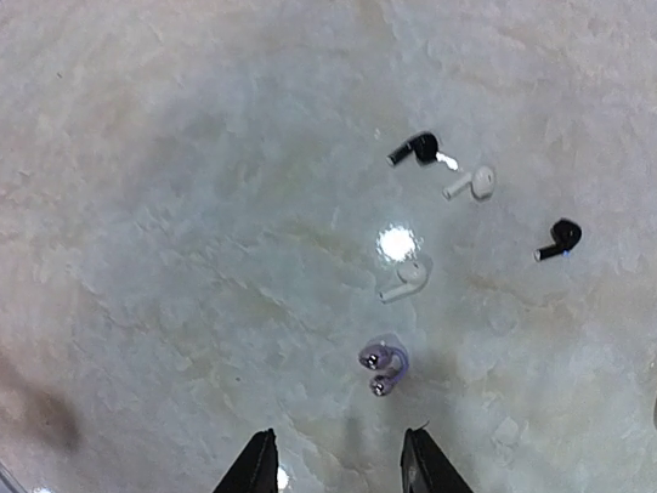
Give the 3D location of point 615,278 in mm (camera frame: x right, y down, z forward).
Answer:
(176, 21, 212)

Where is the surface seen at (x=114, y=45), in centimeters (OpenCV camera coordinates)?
(-19.7, -18.2, 31.4)

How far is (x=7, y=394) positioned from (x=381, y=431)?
0.325m

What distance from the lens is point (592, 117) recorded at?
9.02 inches

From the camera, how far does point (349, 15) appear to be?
0.894 feet

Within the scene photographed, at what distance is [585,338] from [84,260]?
351 millimetres

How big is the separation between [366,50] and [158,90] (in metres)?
0.164

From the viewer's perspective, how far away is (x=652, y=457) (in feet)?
0.614

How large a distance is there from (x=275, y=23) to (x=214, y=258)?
7.14 inches

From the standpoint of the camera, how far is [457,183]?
0.774 feet

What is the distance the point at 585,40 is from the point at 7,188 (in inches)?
20.22

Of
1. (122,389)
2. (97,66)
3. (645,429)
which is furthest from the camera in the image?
(97,66)

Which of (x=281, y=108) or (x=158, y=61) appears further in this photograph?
(x=158, y=61)

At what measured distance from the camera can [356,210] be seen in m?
0.248

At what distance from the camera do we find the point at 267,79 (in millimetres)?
275

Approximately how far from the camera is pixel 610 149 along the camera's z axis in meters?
0.224

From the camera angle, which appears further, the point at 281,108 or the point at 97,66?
the point at 97,66

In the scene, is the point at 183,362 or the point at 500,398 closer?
the point at 500,398

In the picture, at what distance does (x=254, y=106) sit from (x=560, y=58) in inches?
8.65

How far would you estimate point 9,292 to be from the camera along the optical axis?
29.5 centimetres

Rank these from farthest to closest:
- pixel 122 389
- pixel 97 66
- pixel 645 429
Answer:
pixel 97 66 > pixel 122 389 > pixel 645 429

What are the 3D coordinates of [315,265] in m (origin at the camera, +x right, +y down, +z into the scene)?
(-0.008, 0.011, 0.248)

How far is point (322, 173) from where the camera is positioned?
0.256 metres
